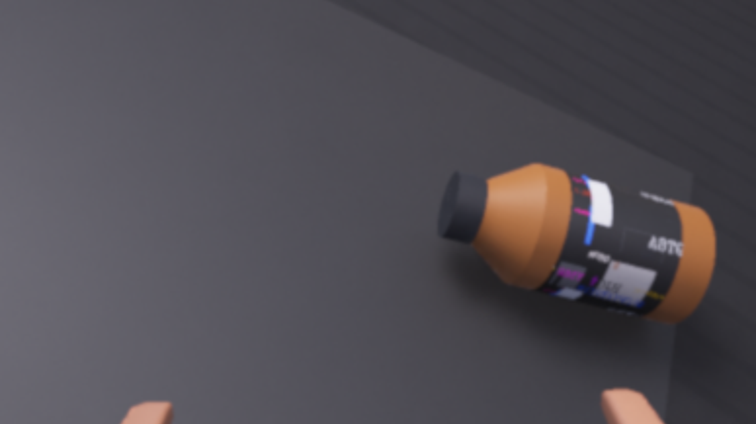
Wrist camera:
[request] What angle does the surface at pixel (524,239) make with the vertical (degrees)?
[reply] 25 degrees
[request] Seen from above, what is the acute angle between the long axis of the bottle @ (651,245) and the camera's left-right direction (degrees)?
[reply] 6 degrees
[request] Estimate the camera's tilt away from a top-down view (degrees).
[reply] 44 degrees
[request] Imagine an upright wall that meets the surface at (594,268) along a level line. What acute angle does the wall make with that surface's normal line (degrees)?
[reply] 68 degrees
